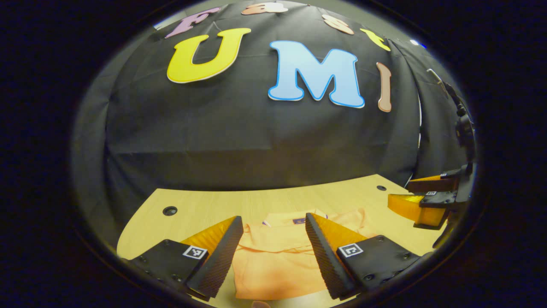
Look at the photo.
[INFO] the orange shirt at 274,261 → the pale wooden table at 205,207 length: 285 millimetres
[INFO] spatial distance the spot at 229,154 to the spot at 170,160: 249 millimetres
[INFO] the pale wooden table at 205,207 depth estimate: 376 millimetres
